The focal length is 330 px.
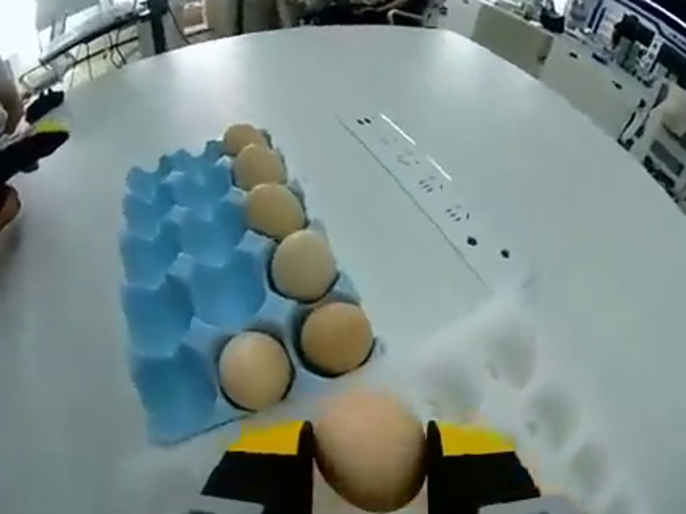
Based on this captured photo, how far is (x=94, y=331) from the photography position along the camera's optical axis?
19.3cm

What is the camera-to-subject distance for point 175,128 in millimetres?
348

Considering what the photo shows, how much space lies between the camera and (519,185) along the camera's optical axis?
1.111 feet

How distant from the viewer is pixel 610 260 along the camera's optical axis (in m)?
0.286

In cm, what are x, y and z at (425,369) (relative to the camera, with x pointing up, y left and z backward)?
(-6.3, -4.6, -17.2)

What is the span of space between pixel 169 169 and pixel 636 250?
1.788 feet

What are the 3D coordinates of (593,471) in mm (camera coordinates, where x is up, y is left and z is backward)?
(-138, -159, -132)

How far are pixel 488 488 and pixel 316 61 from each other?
1.958ft

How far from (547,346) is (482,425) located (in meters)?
0.078

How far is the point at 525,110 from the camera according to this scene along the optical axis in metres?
0.492

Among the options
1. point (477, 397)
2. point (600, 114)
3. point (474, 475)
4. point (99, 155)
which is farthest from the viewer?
point (600, 114)

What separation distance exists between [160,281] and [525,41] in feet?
10.176

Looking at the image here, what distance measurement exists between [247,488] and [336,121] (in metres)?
0.379

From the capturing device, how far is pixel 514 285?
0.251 m

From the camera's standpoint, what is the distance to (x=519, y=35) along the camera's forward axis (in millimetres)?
2026

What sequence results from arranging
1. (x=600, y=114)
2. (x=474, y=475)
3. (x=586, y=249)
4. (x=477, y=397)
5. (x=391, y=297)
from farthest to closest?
(x=600, y=114) > (x=586, y=249) > (x=391, y=297) > (x=477, y=397) > (x=474, y=475)

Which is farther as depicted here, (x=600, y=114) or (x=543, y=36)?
(x=543, y=36)

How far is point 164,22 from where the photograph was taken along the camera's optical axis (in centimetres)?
64.4

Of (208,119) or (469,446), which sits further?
(208,119)

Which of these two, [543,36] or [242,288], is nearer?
[242,288]

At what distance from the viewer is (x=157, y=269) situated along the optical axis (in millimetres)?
200

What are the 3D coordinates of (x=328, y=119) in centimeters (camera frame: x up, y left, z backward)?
(16.6, 1.9, -37.5)

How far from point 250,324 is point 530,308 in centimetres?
21.5
